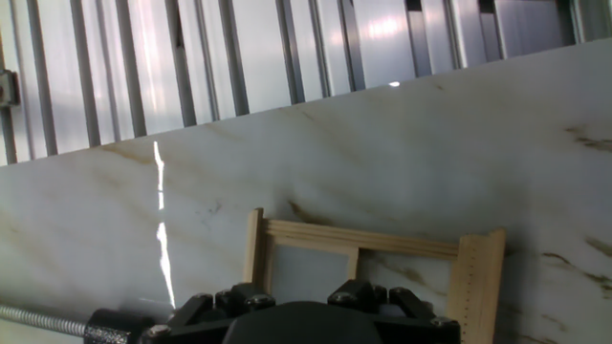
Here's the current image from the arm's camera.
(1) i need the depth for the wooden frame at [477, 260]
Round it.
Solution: 23 cm
